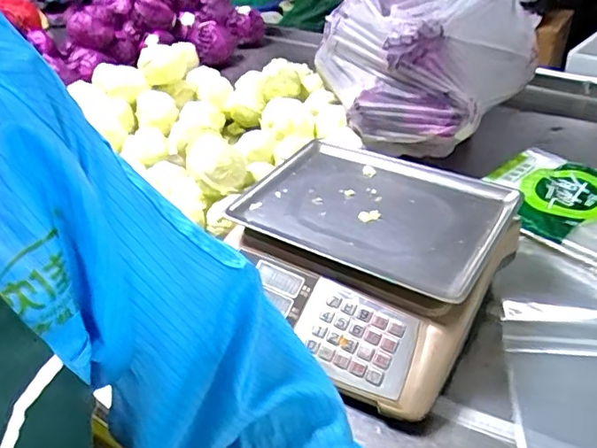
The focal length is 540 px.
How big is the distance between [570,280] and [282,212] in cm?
40.6

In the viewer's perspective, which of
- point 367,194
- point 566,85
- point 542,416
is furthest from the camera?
point 566,85

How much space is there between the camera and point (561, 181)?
852 millimetres

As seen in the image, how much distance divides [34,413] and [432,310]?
1.531 feet

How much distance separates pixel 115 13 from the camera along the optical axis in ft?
5.387

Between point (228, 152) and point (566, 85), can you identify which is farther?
point (566, 85)

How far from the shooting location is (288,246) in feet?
2.245

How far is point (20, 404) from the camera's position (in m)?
0.207

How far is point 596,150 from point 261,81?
0.685 m

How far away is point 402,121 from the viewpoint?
0.894 m

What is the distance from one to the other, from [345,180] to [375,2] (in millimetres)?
372

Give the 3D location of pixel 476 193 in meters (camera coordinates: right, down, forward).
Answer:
(0.244, -0.042, 0.736)

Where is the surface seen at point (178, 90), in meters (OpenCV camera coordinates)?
(-0.265, -0.295, 1.193)

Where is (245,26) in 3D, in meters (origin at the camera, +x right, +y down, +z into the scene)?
(-0.154, -0.578, 1.575)

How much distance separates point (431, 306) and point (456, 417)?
0.121 m

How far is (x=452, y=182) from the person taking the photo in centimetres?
75.6

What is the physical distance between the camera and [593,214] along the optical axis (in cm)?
80.3

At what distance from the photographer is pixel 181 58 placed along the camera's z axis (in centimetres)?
130.1

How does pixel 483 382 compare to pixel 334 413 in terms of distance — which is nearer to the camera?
pixel 334 413

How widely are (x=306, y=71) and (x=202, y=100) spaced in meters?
0.238

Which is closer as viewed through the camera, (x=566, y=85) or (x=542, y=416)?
(x=542, y=416)

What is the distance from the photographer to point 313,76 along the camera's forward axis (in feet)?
3.793

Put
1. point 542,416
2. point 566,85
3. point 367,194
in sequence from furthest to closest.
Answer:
1. point 566,85
2. point 367,194
3. point 542,416
